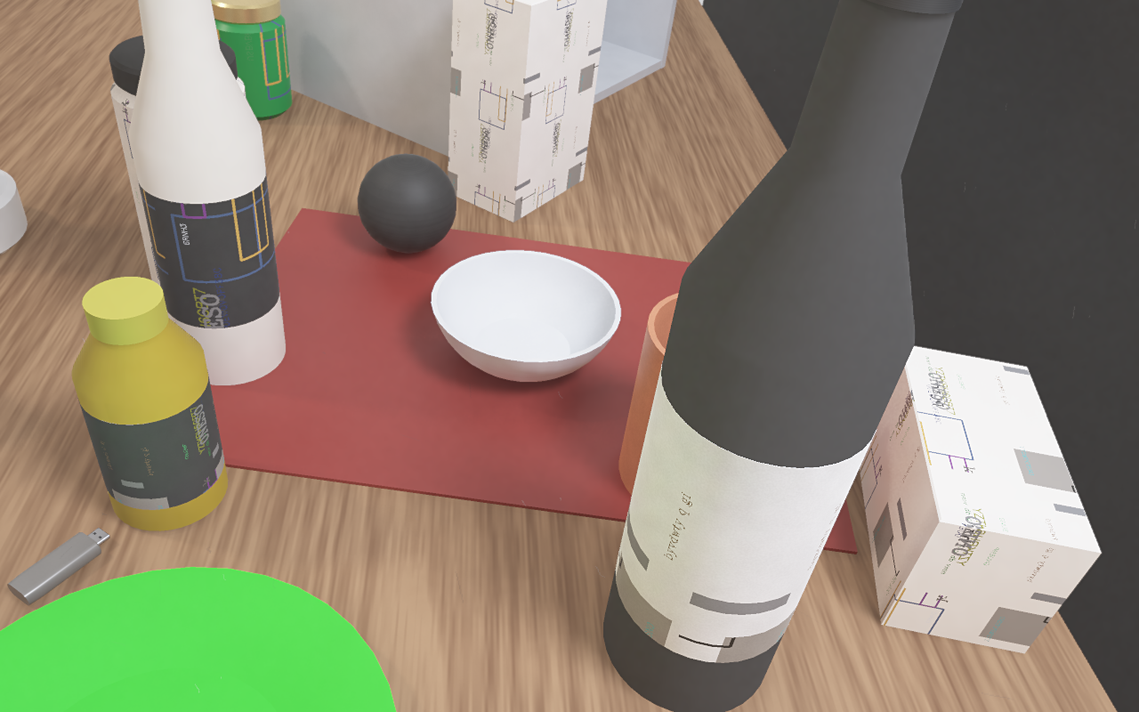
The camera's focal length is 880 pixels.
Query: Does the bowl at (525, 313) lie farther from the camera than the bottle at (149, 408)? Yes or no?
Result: Yes
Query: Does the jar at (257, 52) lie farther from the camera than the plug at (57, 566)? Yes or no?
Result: Yes
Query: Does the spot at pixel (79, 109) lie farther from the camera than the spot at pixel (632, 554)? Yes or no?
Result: Yes
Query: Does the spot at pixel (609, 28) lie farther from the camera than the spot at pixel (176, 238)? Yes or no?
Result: Yes
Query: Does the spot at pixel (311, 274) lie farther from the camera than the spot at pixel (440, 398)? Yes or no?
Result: Yes
